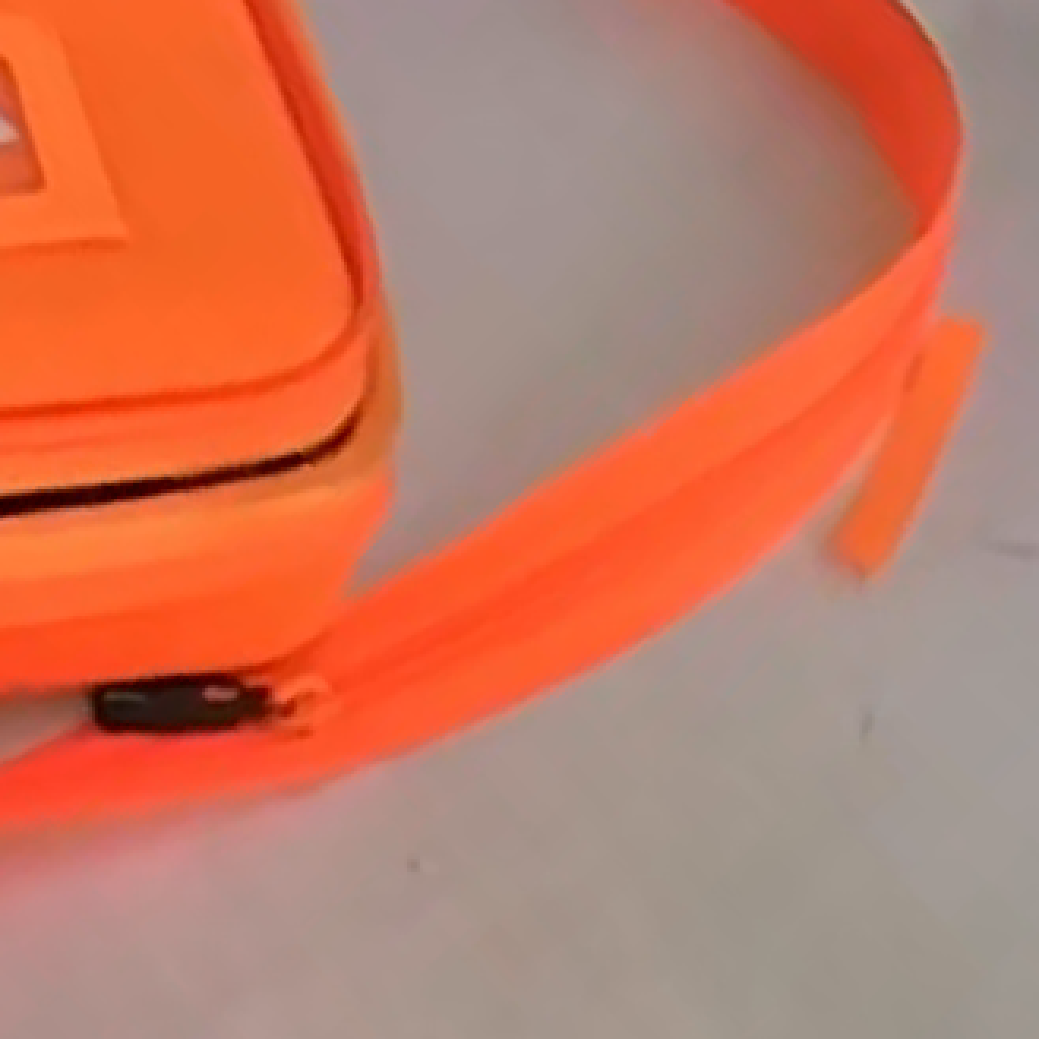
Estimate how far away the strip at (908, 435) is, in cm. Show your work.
Edges: (972, 320), (852, 574)
True size: about 5.4 cm
Size in the image = sqrt((972 - 852)^2 + (574 - 320)^2) = 281 px
Focal length: about 2280 px
Depth = focal length * true size / size in the image = 2280 * 5.4 / 281 = 43.8 cm
